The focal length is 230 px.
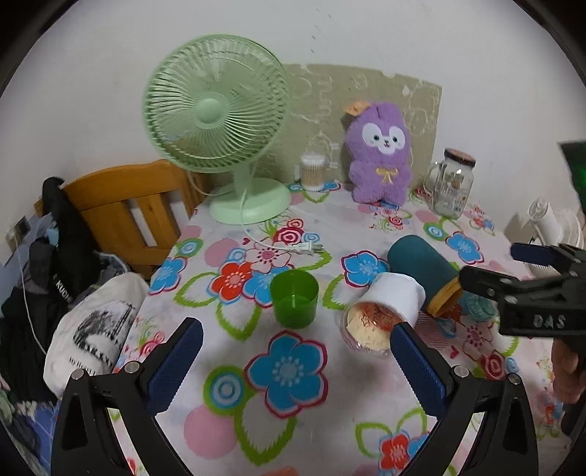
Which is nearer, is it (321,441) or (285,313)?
(321,441)

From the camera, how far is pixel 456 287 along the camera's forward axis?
7.93 inches

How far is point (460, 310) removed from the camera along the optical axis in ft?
0.779

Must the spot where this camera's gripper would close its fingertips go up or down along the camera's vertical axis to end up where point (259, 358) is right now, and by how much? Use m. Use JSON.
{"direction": "down", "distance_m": 0.072}

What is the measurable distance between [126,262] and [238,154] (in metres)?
0.687

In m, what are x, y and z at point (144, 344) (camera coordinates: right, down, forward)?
(-0.188, 0.110, 0.220)

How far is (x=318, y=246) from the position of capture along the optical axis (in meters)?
0.319

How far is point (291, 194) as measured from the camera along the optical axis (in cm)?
47.2

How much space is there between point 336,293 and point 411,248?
4.41 inches

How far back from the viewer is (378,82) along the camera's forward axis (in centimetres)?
34.4

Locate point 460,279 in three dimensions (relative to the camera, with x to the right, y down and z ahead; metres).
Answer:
(0.121, 0.017, 0.132)

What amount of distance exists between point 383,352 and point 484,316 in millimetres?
150

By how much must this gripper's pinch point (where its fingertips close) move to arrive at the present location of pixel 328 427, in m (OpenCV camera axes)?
(0.031, 0.121, 0.029)

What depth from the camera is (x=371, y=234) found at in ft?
1.179

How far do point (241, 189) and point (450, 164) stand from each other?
41.4 cm

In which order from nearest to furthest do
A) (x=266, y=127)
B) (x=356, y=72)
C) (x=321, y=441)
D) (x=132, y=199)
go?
1. (x=321, y=441)
2. (x=266, y=127)
3. (x=356, y=72)
4. (x=132, y=199)

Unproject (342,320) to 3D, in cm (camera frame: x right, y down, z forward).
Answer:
(5.4, 7.3, 24.5)

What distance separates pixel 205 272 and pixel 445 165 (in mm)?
474

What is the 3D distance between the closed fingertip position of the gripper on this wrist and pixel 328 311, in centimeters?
13.6

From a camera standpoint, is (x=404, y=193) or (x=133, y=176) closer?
(x=404, y=193)

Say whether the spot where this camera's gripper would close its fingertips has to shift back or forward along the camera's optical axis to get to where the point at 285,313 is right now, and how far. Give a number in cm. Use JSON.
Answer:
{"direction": "forward", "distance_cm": 9.2}

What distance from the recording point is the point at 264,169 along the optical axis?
499mm

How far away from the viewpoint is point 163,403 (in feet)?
0.201

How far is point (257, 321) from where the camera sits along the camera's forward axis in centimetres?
25.0

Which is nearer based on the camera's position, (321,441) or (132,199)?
(321,441)

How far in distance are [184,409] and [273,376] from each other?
0.338 feet

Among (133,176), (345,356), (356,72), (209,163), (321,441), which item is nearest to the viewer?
(321,441)
